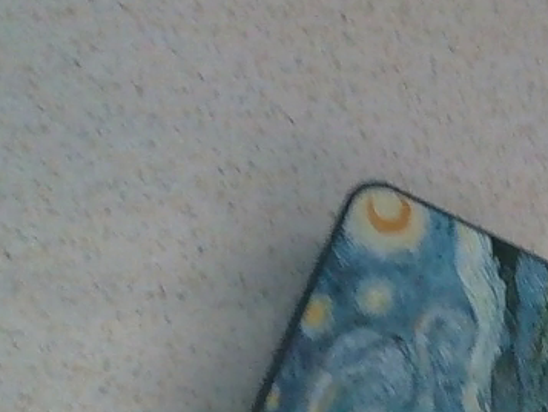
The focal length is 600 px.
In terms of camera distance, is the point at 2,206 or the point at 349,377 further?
the point at 2,206

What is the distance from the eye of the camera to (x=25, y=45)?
1.138 ft

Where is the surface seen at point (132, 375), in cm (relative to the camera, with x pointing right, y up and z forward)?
(-6.6, -8.0, 28.8)

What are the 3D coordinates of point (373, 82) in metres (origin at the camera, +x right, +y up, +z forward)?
(0.061, 0.075, 0.365)

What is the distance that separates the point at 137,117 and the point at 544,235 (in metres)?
0.242

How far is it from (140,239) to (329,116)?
0.127 metres

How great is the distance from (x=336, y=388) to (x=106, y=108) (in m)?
0.202

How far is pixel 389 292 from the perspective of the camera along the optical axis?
23.7 cm

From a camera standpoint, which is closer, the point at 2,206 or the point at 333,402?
the point at 333,402

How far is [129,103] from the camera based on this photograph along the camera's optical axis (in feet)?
1.117

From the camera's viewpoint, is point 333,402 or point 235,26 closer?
point 333,402

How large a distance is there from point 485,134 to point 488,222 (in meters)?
0.059

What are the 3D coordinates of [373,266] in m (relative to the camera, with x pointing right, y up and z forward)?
(0.041, -0.025, 0.240)

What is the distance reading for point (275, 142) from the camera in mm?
342

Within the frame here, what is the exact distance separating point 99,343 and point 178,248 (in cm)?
5.9

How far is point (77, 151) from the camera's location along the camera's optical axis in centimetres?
32.7

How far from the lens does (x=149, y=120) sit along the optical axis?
0.338 meters

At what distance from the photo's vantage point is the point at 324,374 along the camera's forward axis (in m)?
0.222

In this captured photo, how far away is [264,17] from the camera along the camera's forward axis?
0.372 m

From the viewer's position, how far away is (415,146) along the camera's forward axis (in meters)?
0.351

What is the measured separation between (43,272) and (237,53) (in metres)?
0.161
